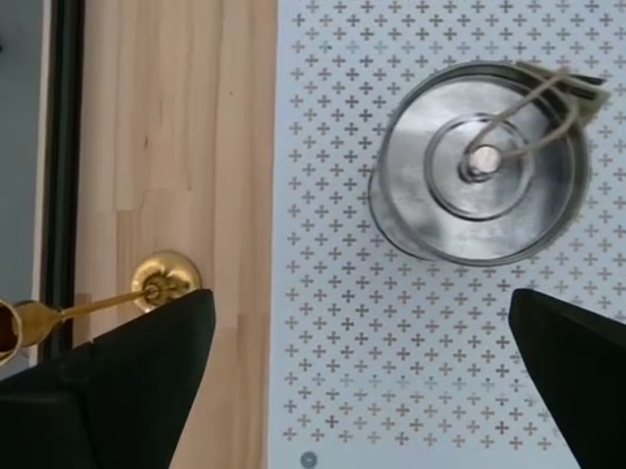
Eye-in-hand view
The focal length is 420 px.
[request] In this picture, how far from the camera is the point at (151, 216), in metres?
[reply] 0.395m.
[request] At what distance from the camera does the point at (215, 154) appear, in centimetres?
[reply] 39.2cm.
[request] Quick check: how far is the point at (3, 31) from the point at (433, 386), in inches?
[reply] 66.0in.
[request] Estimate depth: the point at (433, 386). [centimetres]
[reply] 23.6cm.
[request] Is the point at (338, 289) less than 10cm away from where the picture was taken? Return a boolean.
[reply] False
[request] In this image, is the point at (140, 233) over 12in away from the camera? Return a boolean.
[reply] True
